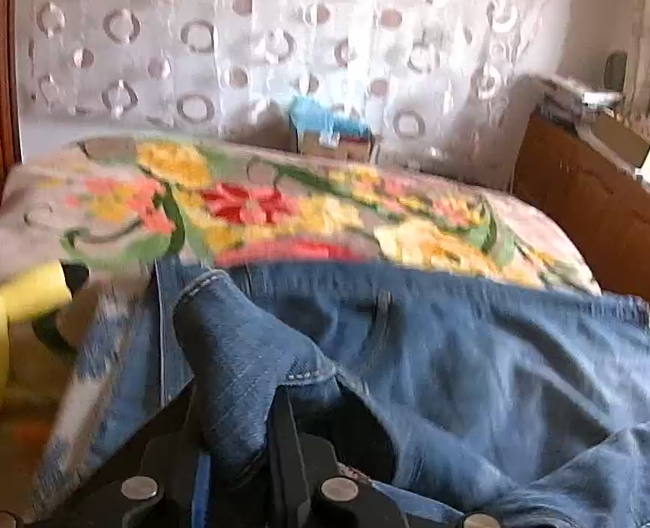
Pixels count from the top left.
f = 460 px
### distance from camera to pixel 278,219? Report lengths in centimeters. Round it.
Somewhere near 98 cm.

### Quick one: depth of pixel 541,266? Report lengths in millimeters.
About 1125 mm from the camera.

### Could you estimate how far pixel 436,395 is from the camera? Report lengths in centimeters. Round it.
About 29 cm.

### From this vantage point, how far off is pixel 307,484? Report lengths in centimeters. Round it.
8 cm.

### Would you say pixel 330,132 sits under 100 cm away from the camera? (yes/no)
No.

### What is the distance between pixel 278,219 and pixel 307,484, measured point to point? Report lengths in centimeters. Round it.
roughly 92 cm

